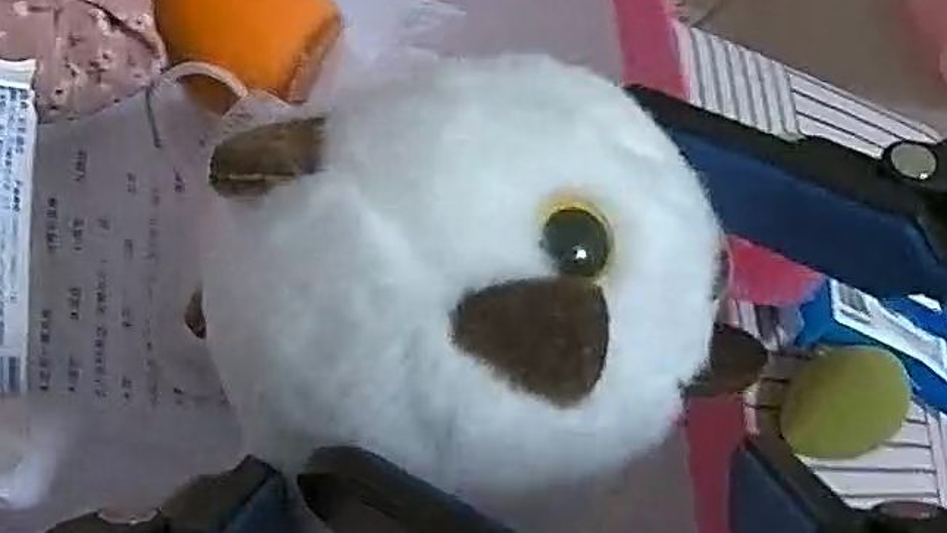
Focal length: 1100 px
Give me the width of the white fluffy toy, please. Answer: About 7.4 cm.
How far away from the viewer does the white fluffy toy sit? Answer: The depth is 14.4 cm.
